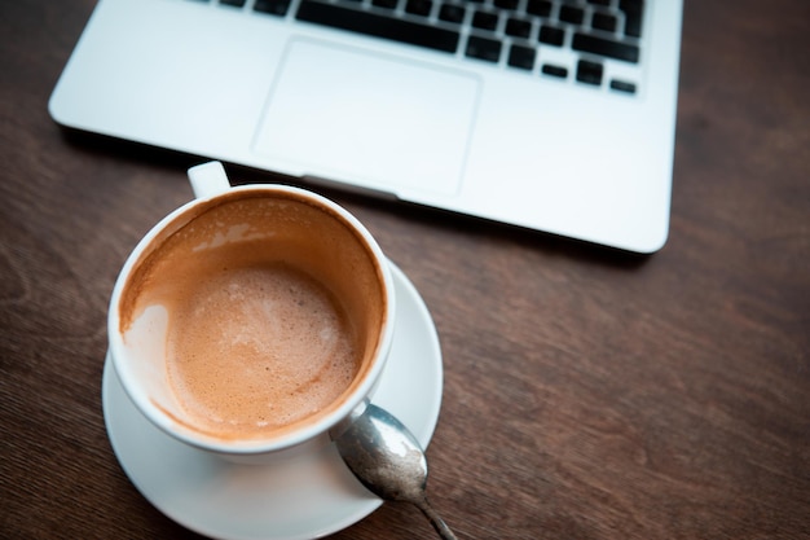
The cup rim is approximately 10.1 cm in width.
The true width of the white coffee cup is 10.6 cm.
The cup rim is at a depth of 34.5 cm.
From where the picture was taken, the white coffee cup is about 39.8 cm away.
